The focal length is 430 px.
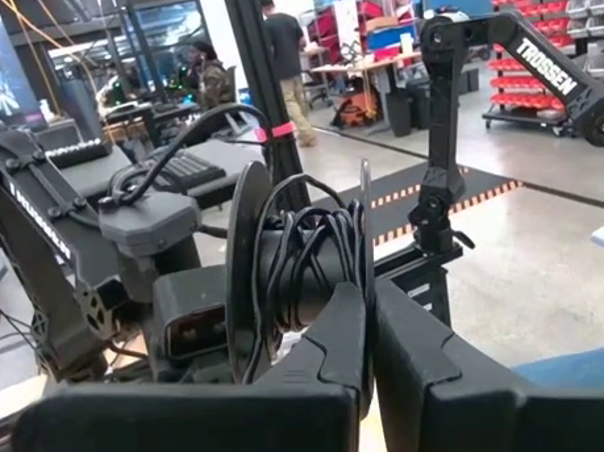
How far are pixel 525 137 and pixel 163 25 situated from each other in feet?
12.187

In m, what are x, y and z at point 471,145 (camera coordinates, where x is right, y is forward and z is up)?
(1.426, 3.487, 0.678)

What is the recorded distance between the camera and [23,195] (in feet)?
1.301

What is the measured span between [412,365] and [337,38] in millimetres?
5574

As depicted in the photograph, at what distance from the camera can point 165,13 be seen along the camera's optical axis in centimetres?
450.3

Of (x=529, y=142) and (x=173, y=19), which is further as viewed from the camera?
(x=173, y=19)

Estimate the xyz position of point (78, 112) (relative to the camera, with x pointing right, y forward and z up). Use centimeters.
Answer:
(-70.2, 138.4, 35.9)

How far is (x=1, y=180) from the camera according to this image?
1.355 feet

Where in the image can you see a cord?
(299, 254)

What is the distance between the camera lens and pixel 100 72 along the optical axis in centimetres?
433.7

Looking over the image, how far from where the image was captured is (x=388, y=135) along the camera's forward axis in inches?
170.28

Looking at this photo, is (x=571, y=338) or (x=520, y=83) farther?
(x=520, y=83)

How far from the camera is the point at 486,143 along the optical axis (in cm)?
343.1

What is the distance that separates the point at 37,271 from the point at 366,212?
534mm

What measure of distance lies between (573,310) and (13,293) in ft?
10.751

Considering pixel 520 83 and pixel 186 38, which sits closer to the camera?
pixel 520 83

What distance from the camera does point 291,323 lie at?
0.137m

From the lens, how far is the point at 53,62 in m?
4.274
